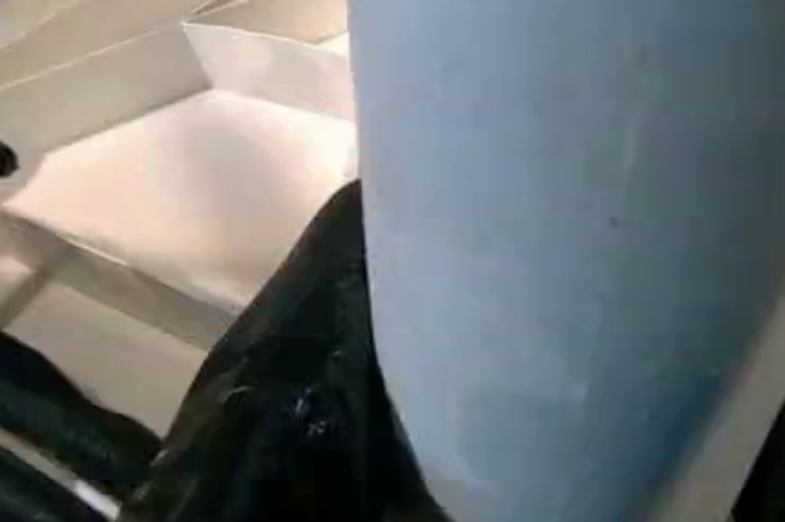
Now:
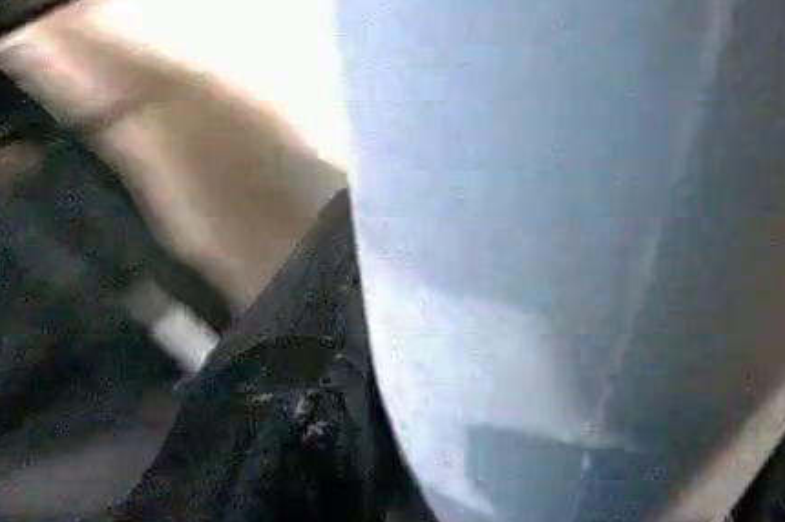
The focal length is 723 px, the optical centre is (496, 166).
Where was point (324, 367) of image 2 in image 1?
on the gripper
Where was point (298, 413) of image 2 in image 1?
on the gripper
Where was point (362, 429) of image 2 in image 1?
on the gripper
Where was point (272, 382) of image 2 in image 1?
on the gripper
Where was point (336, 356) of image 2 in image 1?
on the gripper
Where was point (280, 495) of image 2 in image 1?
on the gripper
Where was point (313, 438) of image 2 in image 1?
on the gripper
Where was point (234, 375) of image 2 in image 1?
on the gripper
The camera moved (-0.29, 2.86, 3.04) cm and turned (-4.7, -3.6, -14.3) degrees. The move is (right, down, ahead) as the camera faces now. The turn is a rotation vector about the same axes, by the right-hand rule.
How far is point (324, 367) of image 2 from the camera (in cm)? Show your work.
Same point in image 1: it moves with the camera, so can't triangulate
Estimated depth ≈ 6.8 cm
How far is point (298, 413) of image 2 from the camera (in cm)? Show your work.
Same point in image 1: it moves with the camera, so can't triangulate
Estimated depth ≈ 6.5 cm
